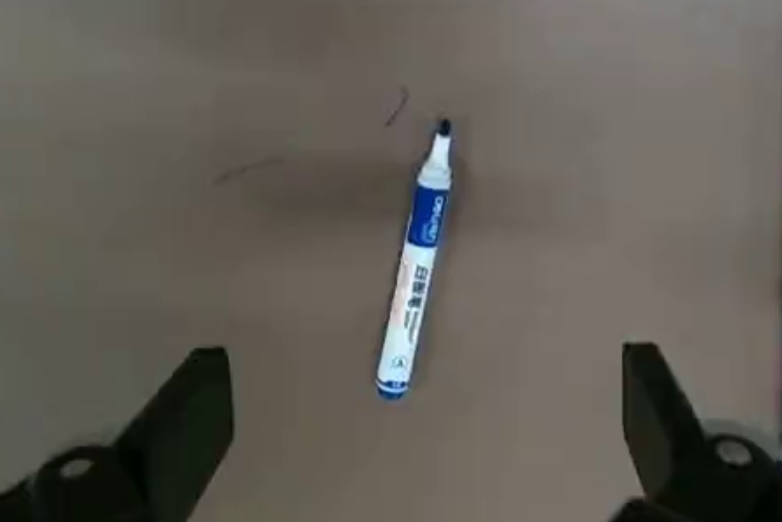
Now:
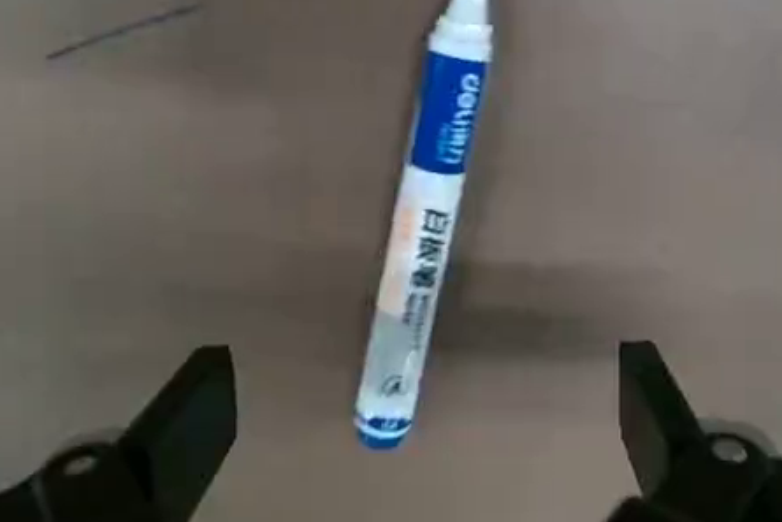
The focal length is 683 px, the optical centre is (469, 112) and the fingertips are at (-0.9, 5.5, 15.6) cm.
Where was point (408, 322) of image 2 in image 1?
[406, 327]
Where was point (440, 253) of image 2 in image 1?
[423, 290]
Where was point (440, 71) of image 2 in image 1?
[422, 195]
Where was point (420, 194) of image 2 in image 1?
[413, 258]
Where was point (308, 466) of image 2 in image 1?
[347, 411]
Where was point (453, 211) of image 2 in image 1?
[430, 267]
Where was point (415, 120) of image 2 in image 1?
[410, 219]
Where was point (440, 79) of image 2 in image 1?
[422, 199]
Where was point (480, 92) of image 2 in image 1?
[444, 205]
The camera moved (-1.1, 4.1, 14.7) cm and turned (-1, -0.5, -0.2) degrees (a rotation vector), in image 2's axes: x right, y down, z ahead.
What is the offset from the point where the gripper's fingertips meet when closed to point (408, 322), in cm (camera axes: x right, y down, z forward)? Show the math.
Same point in image 1: (406, 327)
Lens distortion: small
With the camera's turn undone = (406, 327) rotated by (1, 0.5, 0.2) degrees = (412, 314)
Shift in y = 314 - 322 = -8 px, too small to triangulate
Depth ~ 17.2 cm
Right of the camera = (x - centre x) * depth / focal length = (408 - 469) * 17.2 / 683 = -1.5 cm
Down from the camera = (y - centre y) * depth / focal length = (322 - 112) * 17.2 / 683 = 5.3 cm
From the fingertips = (right, down, depth) - fingertips = (-1.5, 5.3, 17.2) - (-0.9, 5.5, 15.6) = (-0.6, -0.2, 1.6) cm
Is that point where the fingertips would close? no
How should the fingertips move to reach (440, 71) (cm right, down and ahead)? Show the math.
Same point in image 1: (422, 195)
Lens distortion: small
With the camera's turn undone = (422, 195) rotated by (1, 0.5, 0.2) degrees = (428, 183)
Shift in y = 183 - 71 = 112 px
Pixels from centre = 183 - 112 = 71 px
Depth = (focal length * move down - pixels from centre * move ahead) / shift = (683 * 4.1 - 71 * 14.7) / 112 = (2800.3 - 1043.7) / 112 = 1756.6 / 112 = 15.7 cm
Right of the camera = (x - centre x) * depth / focal length = (440 - 469) * 15.7 / 683 = -0.7 cm
Down from the camera = (y - centre y) * depth / focal length = (71 - 112) * 15.7 / 683 = -0.9 cm
From the fingertips = (right, down, depth) - fingertips = (-0.7, -0.9, 15.7) - (-0.9, 5.5, 15.6) = (0.2, -6.4, 0.1) cm
Is that point where the fingertips would close? no
